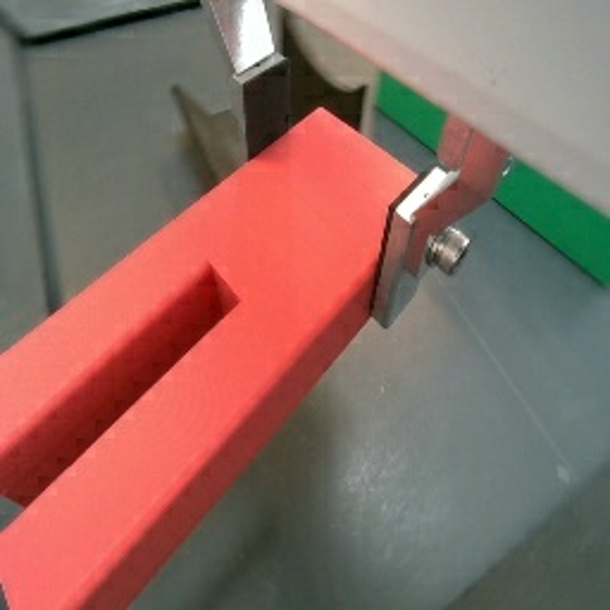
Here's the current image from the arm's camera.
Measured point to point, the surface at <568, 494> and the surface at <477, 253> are 5.3in apart.
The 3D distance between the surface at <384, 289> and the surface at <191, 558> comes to 5.6in.
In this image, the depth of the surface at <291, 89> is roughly 13.1in.
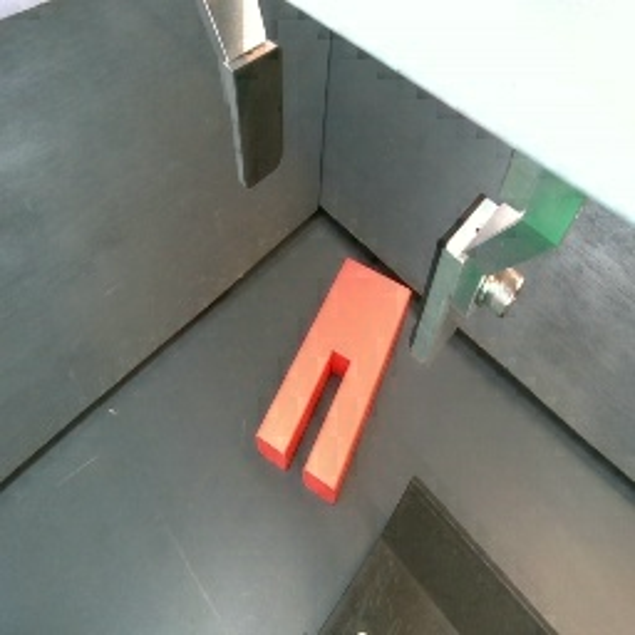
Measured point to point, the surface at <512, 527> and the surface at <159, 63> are 15.1in apart.
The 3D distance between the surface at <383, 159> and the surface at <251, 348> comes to 7.3in.
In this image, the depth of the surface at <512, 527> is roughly 10.6in.
